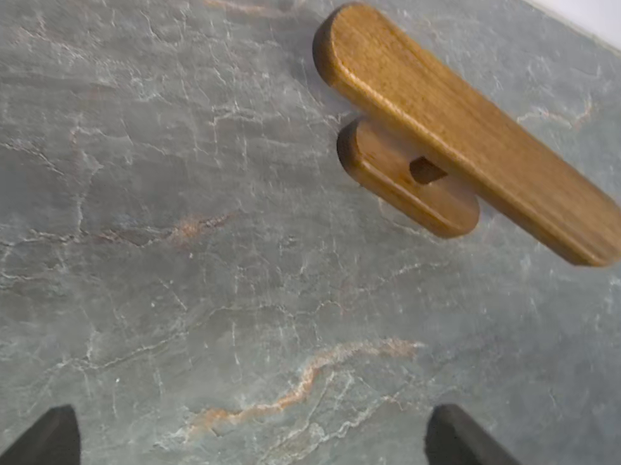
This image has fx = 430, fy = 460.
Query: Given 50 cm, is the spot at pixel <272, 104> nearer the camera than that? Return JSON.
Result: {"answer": true}
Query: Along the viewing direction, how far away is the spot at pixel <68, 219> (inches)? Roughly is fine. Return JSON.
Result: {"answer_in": 9}
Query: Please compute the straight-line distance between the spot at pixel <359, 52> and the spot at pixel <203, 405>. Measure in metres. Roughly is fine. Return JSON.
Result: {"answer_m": 0.21}
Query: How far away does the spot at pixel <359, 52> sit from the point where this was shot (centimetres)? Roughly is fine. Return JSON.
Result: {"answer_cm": 25}
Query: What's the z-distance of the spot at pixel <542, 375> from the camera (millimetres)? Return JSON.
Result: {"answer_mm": 387}
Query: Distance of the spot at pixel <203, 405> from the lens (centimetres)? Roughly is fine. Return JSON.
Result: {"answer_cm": 24}
